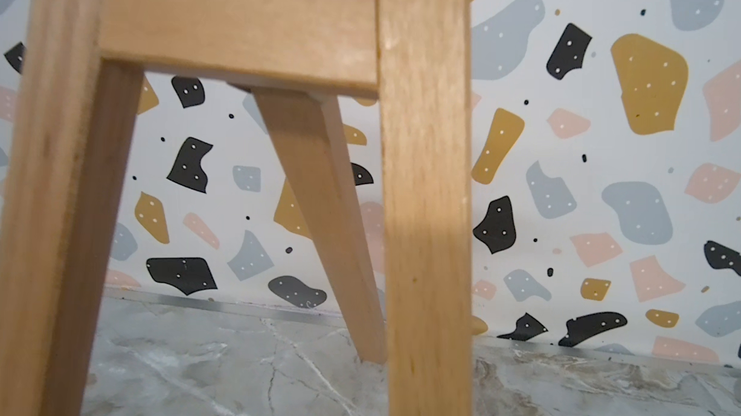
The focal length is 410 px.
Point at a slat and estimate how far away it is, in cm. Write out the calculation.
Pixel: (242, 30)
Edges: (103, 16), (375, 43)
Span in the image = sqrt((375 - 103)^2 + (43 - 16)^2) = 273 px
True span ≈ 6.0 cm
Depth = focal length * true span / span in the image = 410 * 6.0 / 273 = 9.0 cm
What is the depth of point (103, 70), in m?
0.090
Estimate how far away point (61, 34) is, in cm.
8.8
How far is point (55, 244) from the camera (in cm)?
9.5
